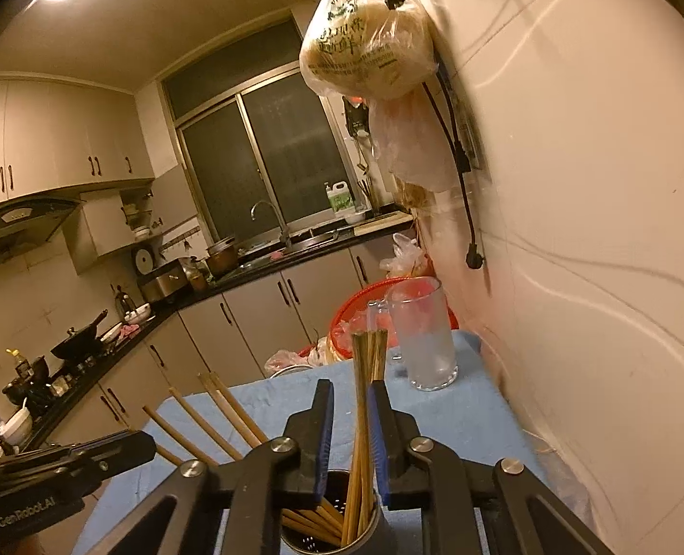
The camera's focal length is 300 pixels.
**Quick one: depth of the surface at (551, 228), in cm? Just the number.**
30

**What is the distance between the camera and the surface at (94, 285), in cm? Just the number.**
145

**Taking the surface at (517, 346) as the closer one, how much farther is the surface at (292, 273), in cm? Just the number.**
99

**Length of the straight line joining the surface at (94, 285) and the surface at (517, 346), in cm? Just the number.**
220

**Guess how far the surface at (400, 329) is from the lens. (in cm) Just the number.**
39

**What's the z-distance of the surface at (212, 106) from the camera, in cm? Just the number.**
181

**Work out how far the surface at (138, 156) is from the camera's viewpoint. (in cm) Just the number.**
170

